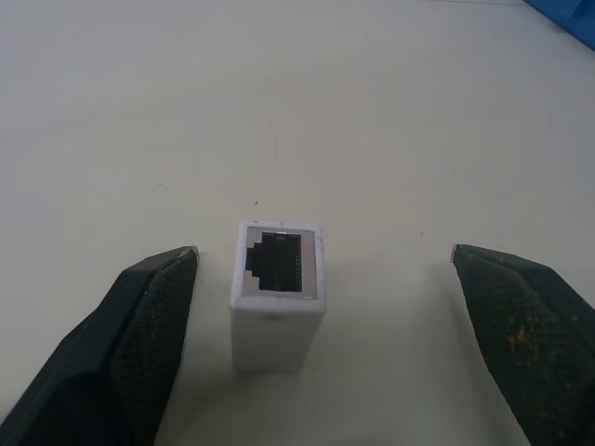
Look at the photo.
Looking at this photo, is the spot at (558, 313) or the spot at (454, 262) farther from where the picture was taken?
Answer: the spot at (454, 262)
Looking at this photo, is the spot at (417, 309) or the white coupler at (276, 295) farther from where the picture was taken?
Answer: the spot at (417, 309)
Compute the depth of the spot at (312, 271) in camera coordinates.
Answer: 76 mm
From where this photo was taken, how far away is the spot at (388, 392)?
Answer: 90 mm
Camera distance of the spot at (188, 320)?
Answer: 95 mm
